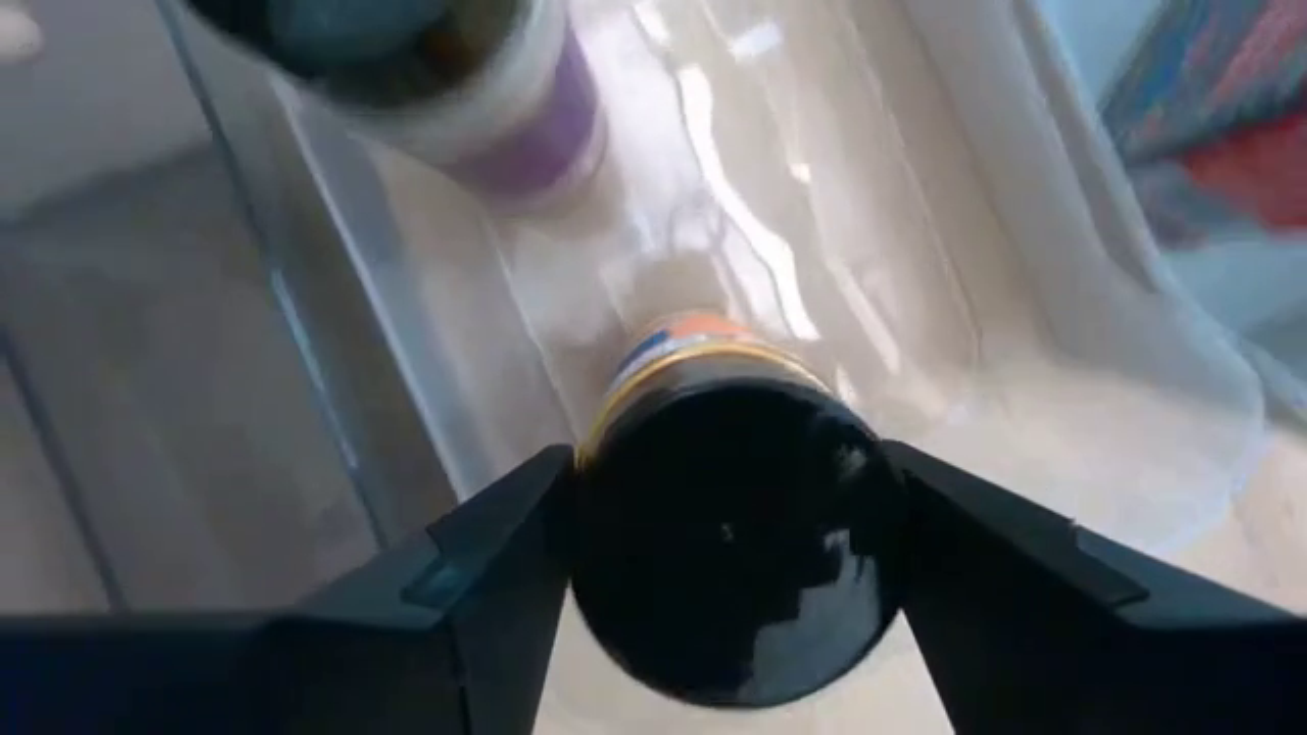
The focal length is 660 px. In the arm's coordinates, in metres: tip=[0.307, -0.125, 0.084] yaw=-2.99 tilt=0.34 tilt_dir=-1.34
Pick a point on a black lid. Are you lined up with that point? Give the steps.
Black lid: pixel (732, 535)
Going straight down, the gripper lands at: (713, 483)
Offset right in the image ≈ 0.001 m
Offset up in the image ≈ -0.002 m
Image right, in the arm's axes = (cos(yaw), sin(yaw)) = (cos(-2.99), sin(-2.99)) = (-0.989, -0.151)
Image up, in the arm's axes = (-sin(yaw), cos(yaw)) = (0.151, -0.989)
Move = offset right * image right + offset up * image up = 0.001 * (-0.989, -0.151) + (-0.002) * (0.151, -0.989) = (-0.001, 0.002) m
Goal = tip + move = (0.307, -0.125) + (-0.001, 0.002) = (0.306, -0.123) m
Length of the move = sqrt((-0.001)^2 + 0.002^2) = 0.002 m
Lined up (within 0.02 m)? 0.002 < 0.02, so yes
